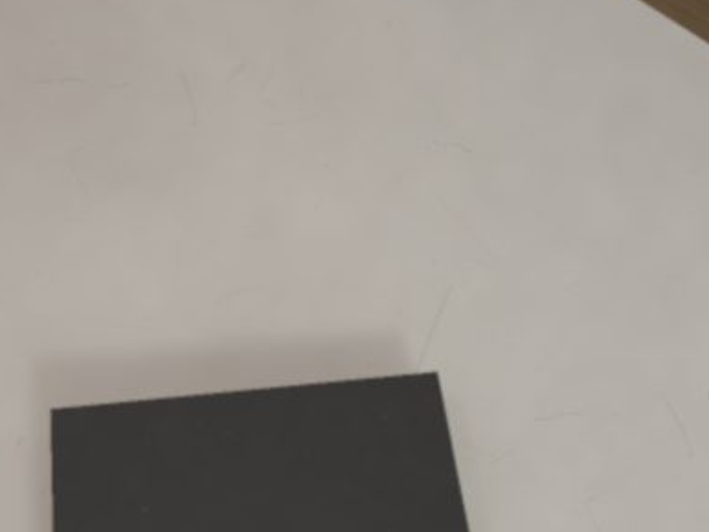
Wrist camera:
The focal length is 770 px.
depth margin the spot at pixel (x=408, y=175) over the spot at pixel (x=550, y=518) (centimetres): 4.9
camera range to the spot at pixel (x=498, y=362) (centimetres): 27.5
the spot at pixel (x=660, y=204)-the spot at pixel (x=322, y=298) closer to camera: spot at pixel (x=322, y=298)
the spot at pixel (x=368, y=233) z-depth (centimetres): 28.8
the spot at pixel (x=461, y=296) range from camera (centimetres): 28.4
